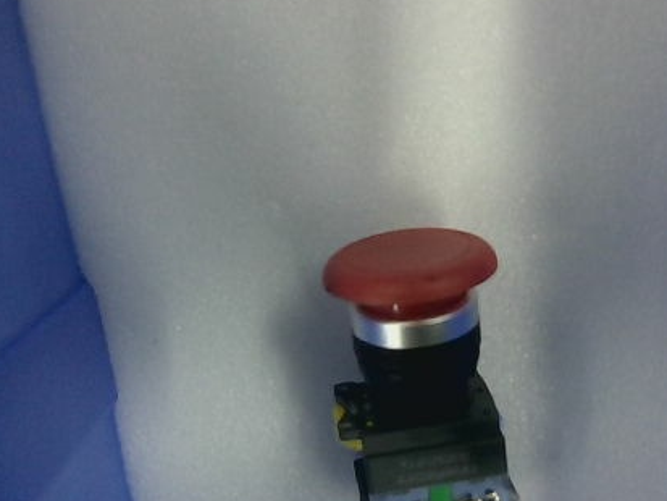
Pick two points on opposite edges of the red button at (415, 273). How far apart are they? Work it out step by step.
Actual size: about 3.8 cm
Endpoints: (323, 273), (491, 273)
Apparent size = 491 - 323 = 168 px
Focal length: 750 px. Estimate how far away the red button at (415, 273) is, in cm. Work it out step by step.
Distance from the camera = focal length * actual size / apparent size = 750 * 3.8 / 168 = 17.0 cm
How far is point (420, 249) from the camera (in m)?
0.174
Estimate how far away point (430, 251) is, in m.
0.172
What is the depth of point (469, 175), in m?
0.183
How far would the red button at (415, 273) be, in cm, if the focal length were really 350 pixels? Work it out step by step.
Distance from the camera = focal length * actual size / apparent size = 350 * 3.8 / 168 = 7.9 cm
